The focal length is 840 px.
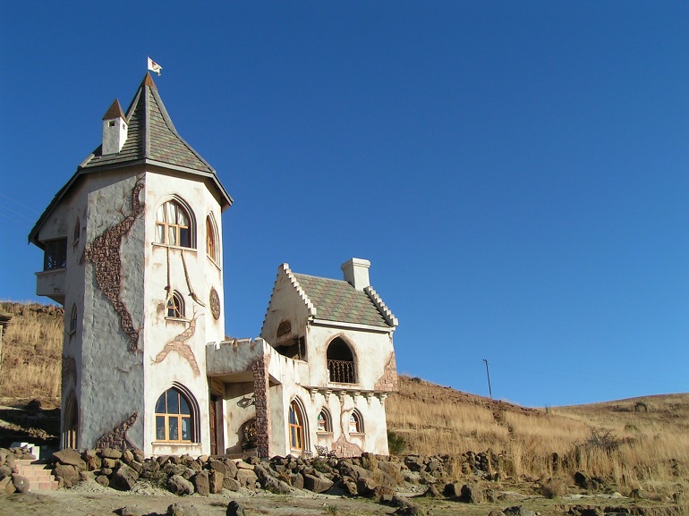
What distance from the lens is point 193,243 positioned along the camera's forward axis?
30.5 metres

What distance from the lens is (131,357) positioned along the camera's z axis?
92.2 ft

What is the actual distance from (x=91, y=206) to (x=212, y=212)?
4.51m

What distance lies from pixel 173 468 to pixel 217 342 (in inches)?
247

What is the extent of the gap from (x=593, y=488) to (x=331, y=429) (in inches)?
436

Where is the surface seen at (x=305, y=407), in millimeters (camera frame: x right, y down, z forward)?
(-1525, 5856, 33031)

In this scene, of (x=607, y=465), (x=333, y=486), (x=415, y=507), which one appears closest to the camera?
(x=415, y=507)

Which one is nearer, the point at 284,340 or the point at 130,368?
the point at 130,368

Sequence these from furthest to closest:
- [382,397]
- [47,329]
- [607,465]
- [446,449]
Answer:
[47,329]
[446,449]
[382,397]
[607,465]

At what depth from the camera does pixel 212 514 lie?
63.3 feet

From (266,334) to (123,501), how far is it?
17.0 m

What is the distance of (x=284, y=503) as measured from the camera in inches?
856

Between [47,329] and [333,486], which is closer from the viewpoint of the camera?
[333,486]

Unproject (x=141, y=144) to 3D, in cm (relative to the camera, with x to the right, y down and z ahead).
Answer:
(-742, -416, 3084)

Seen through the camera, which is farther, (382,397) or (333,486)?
(382,397)

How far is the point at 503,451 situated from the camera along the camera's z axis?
113 feet

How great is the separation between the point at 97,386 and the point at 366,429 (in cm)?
1184

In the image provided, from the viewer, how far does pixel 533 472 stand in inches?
1228

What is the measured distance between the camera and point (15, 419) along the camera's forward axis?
116ft

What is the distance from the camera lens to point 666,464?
32.2 meters

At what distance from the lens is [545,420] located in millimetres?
60938

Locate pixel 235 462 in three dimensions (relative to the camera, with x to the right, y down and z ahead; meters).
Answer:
(-3.32, 6.26, 25.77)

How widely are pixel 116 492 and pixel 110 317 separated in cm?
792
